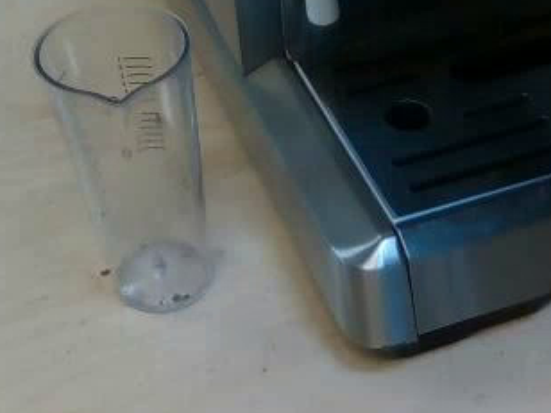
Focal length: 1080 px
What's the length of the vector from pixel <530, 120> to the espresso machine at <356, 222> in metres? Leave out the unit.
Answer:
0.088
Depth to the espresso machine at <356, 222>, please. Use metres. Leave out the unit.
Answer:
0.395
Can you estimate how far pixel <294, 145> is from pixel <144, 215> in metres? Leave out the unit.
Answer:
0.067
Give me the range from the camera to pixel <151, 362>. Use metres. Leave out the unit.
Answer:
0.425
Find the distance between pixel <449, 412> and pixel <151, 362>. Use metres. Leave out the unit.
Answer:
0.118
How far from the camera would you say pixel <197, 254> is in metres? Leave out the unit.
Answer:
0.438
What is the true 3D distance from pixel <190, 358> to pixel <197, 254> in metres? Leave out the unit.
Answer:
0.042
